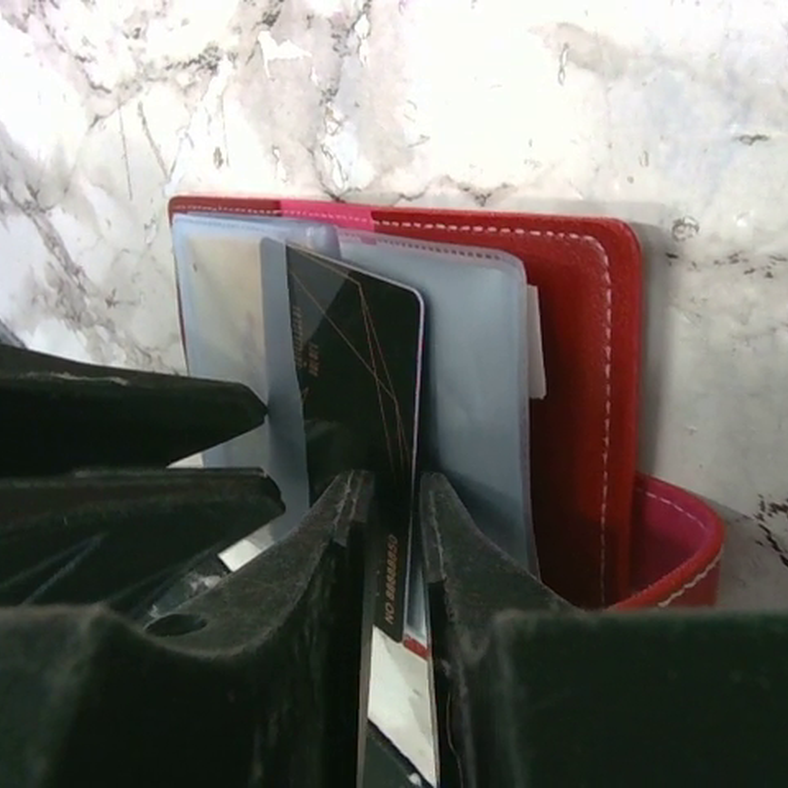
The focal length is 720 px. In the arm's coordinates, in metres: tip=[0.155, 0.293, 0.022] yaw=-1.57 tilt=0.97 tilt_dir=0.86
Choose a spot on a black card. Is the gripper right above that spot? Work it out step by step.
Black card: pixel (358, 312)
Going straight down, the gripper lands at: (397, 488)
Offset right in the picture ~ -0.008 m
Offset up in the picture ~ 0.036 m
Picture right, in the arm's axes = (cos(yaw), sin(yaw)) = (cos(-1.57), sin(-1.57)) = (0.001, -1.000)
Picture up, in the arm's axes = (-sin(yaw), cos(yaw)) = (1.000, 0.001)
Move = offset right * picture right + offset up * picture up = -0.008 * (0.001, -1.000) + 0.036 * (1.000, 0.001) = (0.036, 0.008) m
Target = tip + move = (0.155, 0.293) + (0.036, 0.008) = (0.191, 0.301) m
Distance to move = sqrt(0.036**2 + 0.008**2) = 0.037 m
Lined up (within 0.02 m)? 0.037 >= 0.02, so no
